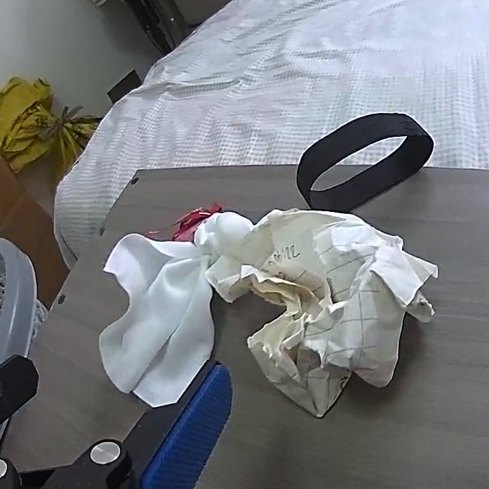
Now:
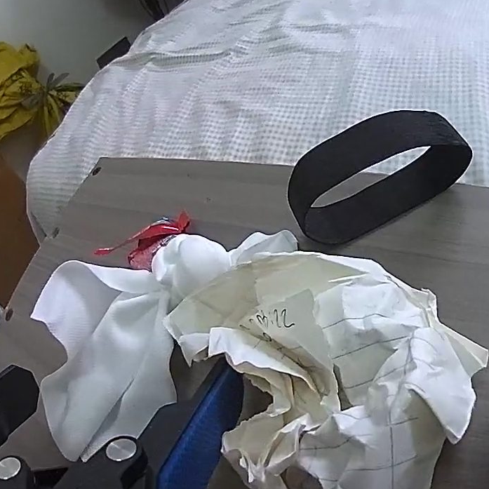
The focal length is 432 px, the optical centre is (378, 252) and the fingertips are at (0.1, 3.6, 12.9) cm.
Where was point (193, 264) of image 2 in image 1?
[228, 229]
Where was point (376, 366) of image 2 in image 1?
[355, 273]
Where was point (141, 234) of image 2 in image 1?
[182, 220]
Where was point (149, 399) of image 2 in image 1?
[193, 335]
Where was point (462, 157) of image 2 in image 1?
[427, 145]
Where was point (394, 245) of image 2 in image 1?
[378, 212]
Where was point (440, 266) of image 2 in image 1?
[414, 224]
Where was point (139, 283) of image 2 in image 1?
[185, 250]
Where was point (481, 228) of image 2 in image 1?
[447, 196]
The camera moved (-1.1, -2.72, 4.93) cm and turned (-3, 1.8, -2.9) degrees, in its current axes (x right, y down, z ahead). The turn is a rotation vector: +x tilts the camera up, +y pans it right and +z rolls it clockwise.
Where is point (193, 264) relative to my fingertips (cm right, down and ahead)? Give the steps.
In image 1: (228, 229)
Lens distortion: large, but it has little effect on this depth
Without the rotation = (228, 229) rotated by (3, -1.8, 2.9) degrees = (214, 198)
Shift in y = 198 - 264 = -66 px
Pixels from centre = 198 - 252 = -54 px
Depth = (focal length · move down - pixels from centre · move ahead) / shift = (432 · (-2.72) - (-54) · 4.93) / (-66) = (-1175.04 - (-266.22)) / (-66) = -908.82 / (-66) = 13.8 cm
Right of the camera ≈ -6.3 cm
Down from the camera ≈ 0.4 cm
Offset = (right, down, depth) - fingertips = (-6.3, 0.4, 13.8) - (0.1, 3.6, 12.9) = (-6.4, -3.2, 0.9) cm
Would closing now pinch that exact spot? no
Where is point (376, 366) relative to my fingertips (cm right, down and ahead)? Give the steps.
In image 1: (355, 273)
Lens distortion: small
Without the rotation = (355, 273) rotated by (3, -1.8, 2.9) degrees = (341, 249)
Shift in y = 249 - 366 = -117 px
Pixels from centre = 249 - 252 = -3 px
Depth = (focal length · move down - pixels from centre · move ahead) / shift = (432 · (-2.72) - (-3) · 4.93) / (-117) = (-1175.04 - (-14.79)) / (-117) = -1160.25 / (-117) = 9.9 cm
Right of the camera = (x - centre x) · depth / focal length = (376 - 378) · 9.9 / 432 = 0.0 cm
Down from the camera = (y - centre y) · depth / focal length = (366 - 252) · 9.9 / 432 = 2.6 cm
Offset = (right, down, depth) - fingertips = (0.0, 2.6, 9.9) - (0.1, 3.6, 12.9) = (-0.1, -1.0, -3.0) cm
Would closing now pinch that exact spot? maybe
